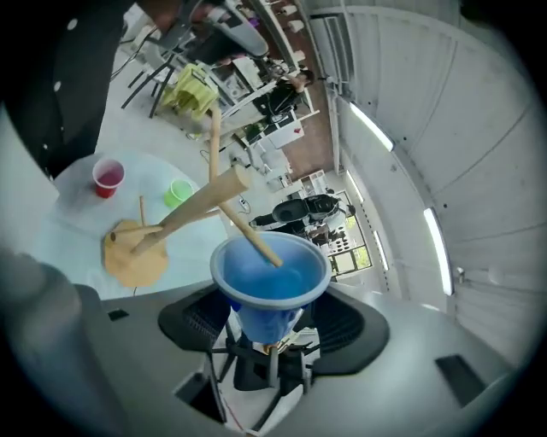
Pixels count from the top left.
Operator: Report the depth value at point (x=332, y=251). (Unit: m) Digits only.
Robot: 5.20
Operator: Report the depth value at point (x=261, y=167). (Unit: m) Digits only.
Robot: 2.26
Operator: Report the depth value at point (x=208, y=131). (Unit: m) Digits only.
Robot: 1.86
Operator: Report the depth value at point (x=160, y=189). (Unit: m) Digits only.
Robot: 0.33
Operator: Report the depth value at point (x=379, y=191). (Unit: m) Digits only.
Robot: 2.92
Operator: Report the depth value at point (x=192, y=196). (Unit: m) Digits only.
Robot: 0.11
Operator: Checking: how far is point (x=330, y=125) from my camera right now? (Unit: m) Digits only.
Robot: 3.42
